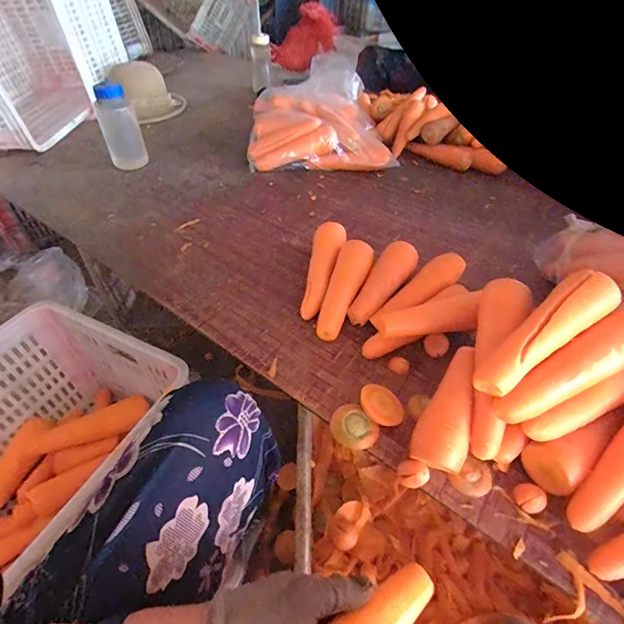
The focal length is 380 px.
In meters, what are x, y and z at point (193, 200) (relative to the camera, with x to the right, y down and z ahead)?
(-0.249, -0.235, 0.796)

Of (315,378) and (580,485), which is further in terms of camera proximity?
(315,378)

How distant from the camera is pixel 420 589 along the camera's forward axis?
1.075ft

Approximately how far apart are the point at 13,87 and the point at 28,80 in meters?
0.089

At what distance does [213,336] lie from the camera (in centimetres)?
54.5

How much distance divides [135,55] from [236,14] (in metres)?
0.458

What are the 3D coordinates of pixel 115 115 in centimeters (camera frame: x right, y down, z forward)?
(-40.7, -40.7, 78.3)

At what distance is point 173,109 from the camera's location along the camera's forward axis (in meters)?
1.146

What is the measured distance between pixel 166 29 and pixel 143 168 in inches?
48.64

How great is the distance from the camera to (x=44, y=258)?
964 mm

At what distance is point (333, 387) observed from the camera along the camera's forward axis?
1.613 ft

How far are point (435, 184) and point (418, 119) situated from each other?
0.216 m

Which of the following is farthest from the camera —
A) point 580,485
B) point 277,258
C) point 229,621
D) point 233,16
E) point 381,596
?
point 233,16

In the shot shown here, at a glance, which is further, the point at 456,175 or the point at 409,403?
the point at 456,175

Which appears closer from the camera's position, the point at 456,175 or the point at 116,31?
the point at 456,175

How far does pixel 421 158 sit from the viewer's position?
3.190 feet

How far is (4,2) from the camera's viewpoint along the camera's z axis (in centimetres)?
105.3

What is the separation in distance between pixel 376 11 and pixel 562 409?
8.761 ft

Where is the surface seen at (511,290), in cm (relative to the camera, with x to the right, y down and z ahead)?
(23.1, -2.5, 43.6)

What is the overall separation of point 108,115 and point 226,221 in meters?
0.336

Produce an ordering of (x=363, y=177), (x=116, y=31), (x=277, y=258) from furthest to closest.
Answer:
(x=116, y=31) → (x=363, y=177) → (x=277, y=258)

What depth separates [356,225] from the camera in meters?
0.745

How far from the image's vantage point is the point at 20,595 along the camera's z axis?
0.966 ft
